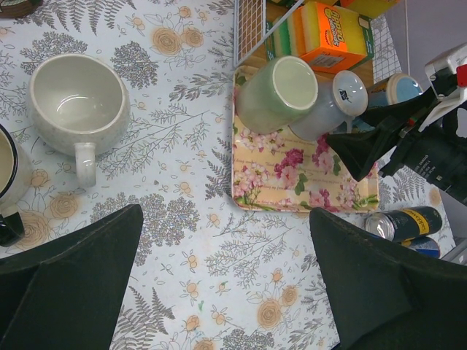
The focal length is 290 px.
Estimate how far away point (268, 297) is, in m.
0.41
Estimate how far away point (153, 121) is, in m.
0.37
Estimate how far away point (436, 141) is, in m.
0.30
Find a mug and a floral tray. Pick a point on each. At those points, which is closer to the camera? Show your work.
Mug: pixel (78, 100), depth ≈ 33.3 cm
Floral tray: pixel (282, 173), depth ≈ 44.3 cm
Compare the depths: 33.3 < 44.3
Closer: mug
